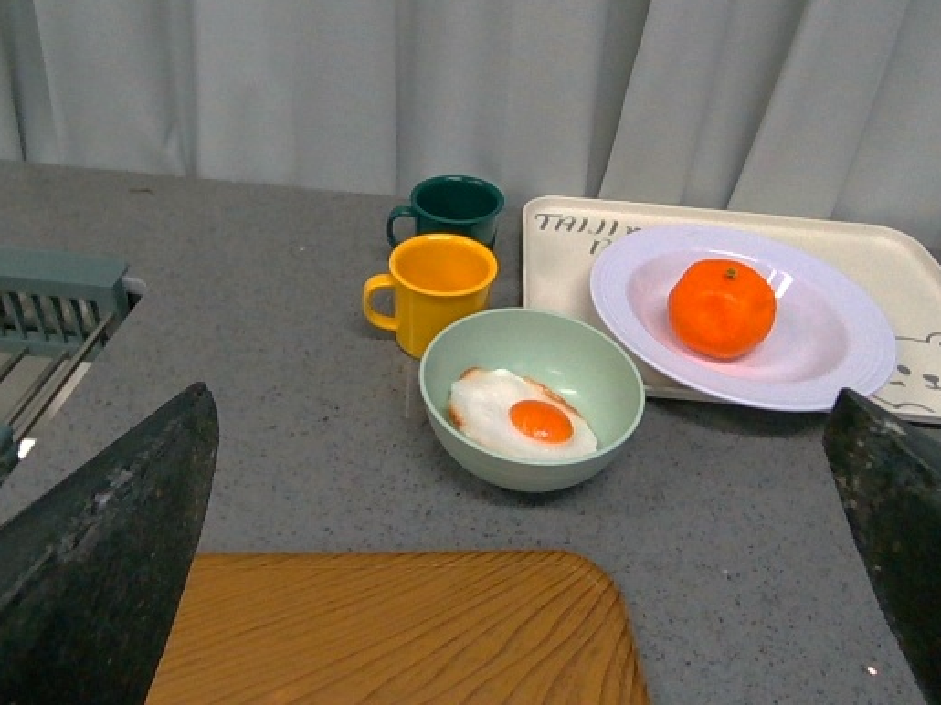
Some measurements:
1. Which image half, left or right, should the arm drop a lid in so it shares a side with the plate located at column 828, row 344?
right
2. Pushing the plate located at column 828, row 344 from its left side in the image, would it travel toward the edge or the middle of the photo?
the edge
